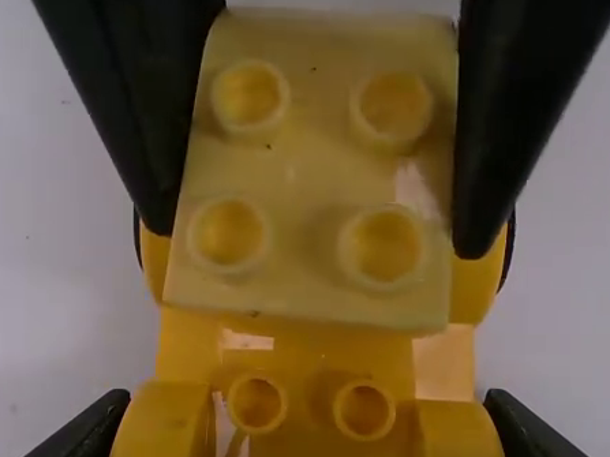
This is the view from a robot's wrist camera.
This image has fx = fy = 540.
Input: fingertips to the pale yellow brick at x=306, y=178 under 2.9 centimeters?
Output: No.
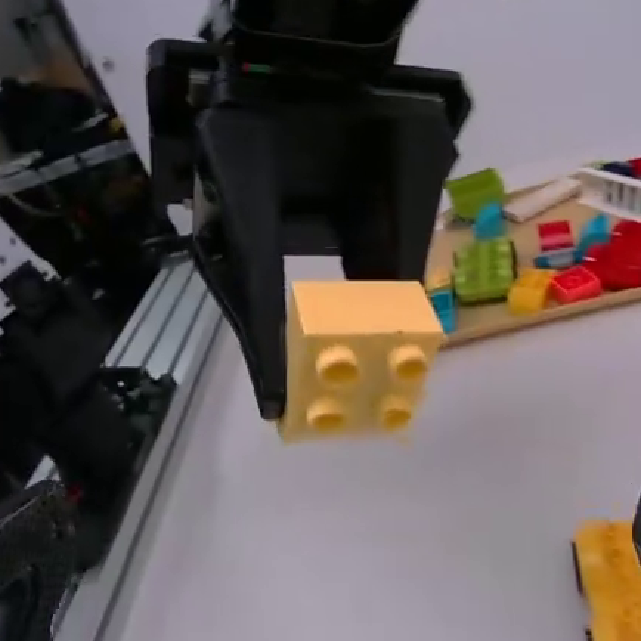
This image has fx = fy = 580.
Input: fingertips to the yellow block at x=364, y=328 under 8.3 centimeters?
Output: Yes.
